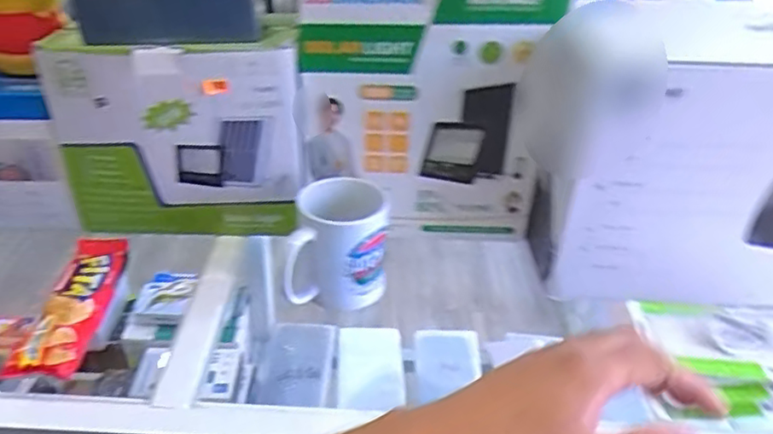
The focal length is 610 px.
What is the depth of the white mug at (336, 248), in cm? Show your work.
Edges: (335, 177), (336, 310)
Actual size ≈ 12.5 cm
Size in pixels = √((336 − 335)² + (310 − 177)²) = 133 px
Distance = focal length × actual size ÷ size in pixels = 610 × 12.5 ÷ 133 = 57.3 cm
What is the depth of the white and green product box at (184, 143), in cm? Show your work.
Edges: (51, 126), (297, 126)
Actual size ≈ 24.9 cm
Size in pixels = 297 − 51 = 246 px
Distance = focal length × actual size ÷ size in pixels = 610 × 24.9 ÷ 246 = 61.7 cm
